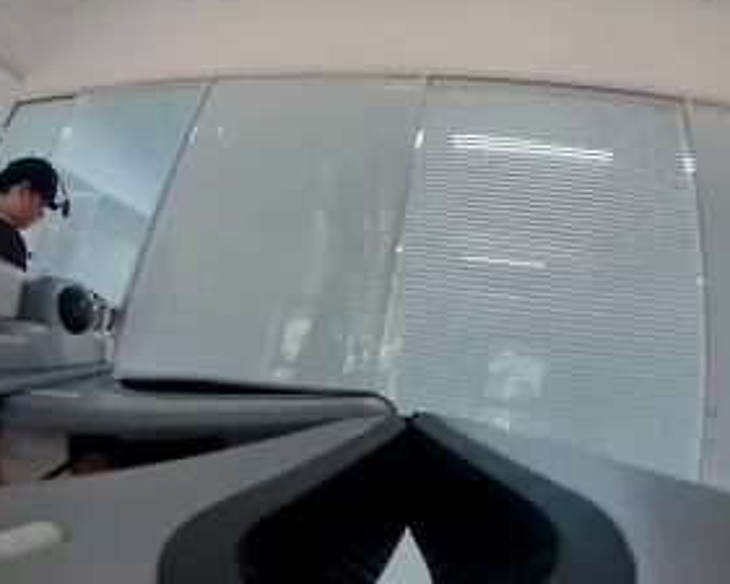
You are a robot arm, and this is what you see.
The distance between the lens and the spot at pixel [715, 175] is 1.2 m.
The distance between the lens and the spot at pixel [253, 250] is 1.6 m.
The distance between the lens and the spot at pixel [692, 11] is 1.3 m.
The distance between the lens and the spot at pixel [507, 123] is 1.4 m.
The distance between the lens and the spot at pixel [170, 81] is 2.0 m.
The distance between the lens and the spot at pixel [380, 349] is 1.4 m.
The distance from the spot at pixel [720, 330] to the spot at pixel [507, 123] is 1.2 m.
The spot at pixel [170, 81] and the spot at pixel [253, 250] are 1.3 m apart.
